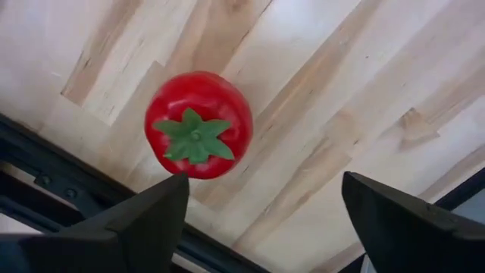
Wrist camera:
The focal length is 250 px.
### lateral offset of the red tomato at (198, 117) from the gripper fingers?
Maybe 3.5 cm to the left.

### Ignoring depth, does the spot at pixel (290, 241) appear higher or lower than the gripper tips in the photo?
In the photo, the spot at pixel (290, 241) appears lower than the gripper tips.

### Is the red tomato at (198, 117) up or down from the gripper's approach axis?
The gripper should go up.

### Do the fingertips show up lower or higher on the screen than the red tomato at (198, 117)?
The fingertips are lower in the 2D image.

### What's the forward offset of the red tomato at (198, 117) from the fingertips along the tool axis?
3.3 cm or so.

